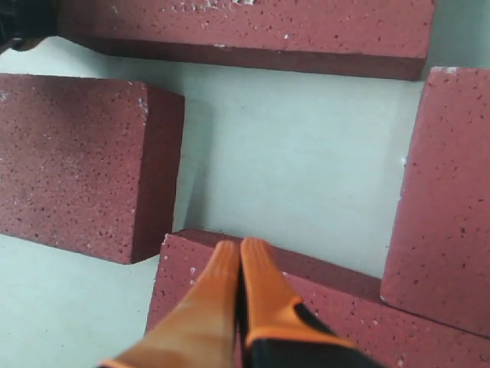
Left or right: where is the brick at 90,146 relative to the jaws? Tell me briefly.
=> For alignment with the brick at 90,146, the direction of travel is left.
what is distance of the brick at 90,146 to the camera
Measure in meters. Tell me briefly.
=> Relative to the camera, the brick at 90,146 sits at a depth of 0.253m.
